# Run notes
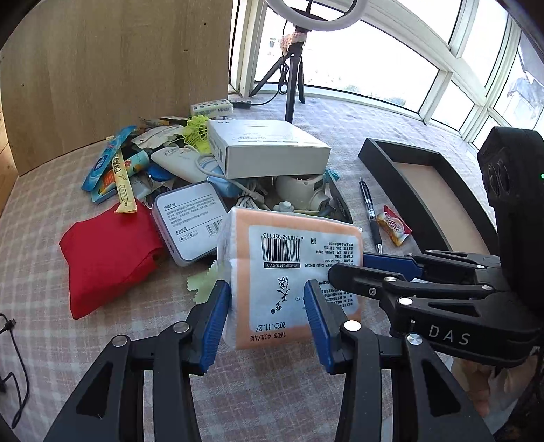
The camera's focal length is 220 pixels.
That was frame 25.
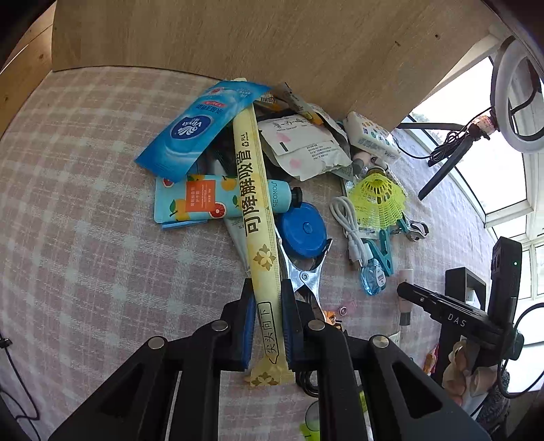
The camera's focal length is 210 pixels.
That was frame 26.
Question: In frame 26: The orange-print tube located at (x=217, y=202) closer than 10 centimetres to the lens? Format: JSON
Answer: {"result": false}

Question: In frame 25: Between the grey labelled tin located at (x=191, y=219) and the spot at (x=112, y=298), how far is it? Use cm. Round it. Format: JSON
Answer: {"result_cm": 11}

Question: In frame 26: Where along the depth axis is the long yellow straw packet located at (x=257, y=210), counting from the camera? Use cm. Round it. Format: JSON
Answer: {"result_cm": 12}

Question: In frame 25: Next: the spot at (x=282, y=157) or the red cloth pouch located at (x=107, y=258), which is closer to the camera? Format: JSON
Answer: {"result": "red cloth pouch located at (x=107, y=258)"}

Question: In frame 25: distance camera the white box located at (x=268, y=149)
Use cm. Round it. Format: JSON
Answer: {"result_cm": 20}

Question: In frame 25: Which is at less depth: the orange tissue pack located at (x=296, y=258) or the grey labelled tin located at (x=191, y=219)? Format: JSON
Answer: {"result": "orange tissue pack"}

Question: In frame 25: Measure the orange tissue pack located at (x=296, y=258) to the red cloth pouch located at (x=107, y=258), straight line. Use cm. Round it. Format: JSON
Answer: {"result_cm": 17}

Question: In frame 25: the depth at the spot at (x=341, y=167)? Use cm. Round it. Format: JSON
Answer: {"result_cm": 36}

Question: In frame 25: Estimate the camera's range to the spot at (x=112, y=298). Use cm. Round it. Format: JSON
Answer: {"result_cm": 15}

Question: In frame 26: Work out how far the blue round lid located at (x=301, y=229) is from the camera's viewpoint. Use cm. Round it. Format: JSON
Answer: {"result_cm": 17}

